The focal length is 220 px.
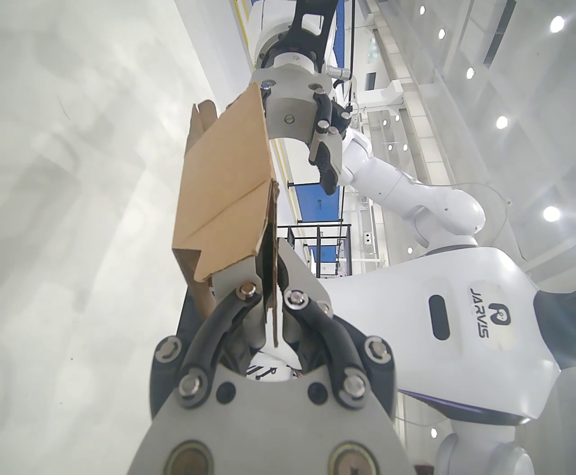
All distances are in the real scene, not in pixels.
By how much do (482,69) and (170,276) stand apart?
17.426 ft

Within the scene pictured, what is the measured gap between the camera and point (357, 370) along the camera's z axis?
6.1 cm

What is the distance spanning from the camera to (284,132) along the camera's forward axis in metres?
0.191

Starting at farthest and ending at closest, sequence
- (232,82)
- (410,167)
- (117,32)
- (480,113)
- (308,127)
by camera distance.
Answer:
1. (410,167)
2. (480,113)
3. (232,82)
4. (117,32)
5. (308,127)

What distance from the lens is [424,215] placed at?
1.620ft

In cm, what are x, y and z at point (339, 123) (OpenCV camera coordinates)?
(5.1, -9.4, 16.9)

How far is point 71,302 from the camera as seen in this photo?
21.7cm

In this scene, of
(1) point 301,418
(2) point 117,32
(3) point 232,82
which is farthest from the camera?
(3) point 232,82

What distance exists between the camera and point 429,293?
1.171ft

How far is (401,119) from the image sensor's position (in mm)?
5029

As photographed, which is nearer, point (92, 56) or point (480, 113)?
point (92, 56)

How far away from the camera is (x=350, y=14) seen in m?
2.098

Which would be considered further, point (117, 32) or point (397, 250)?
point (397, 250)

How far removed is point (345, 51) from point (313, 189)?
2279 millimetres

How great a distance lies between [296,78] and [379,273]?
40.0 centimetres

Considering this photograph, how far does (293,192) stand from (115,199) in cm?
443.3

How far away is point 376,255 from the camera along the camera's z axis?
5098 mm

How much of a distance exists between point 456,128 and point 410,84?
1.680m

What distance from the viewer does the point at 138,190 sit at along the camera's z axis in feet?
1.007

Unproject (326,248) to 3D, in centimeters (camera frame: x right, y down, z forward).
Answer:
(88.3, 11.2, 374.7)

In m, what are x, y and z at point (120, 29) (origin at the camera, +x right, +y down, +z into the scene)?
(-0.209, -0.287, 0.260)

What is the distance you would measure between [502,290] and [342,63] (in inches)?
121.67

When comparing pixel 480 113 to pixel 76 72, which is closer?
pixel 76 72
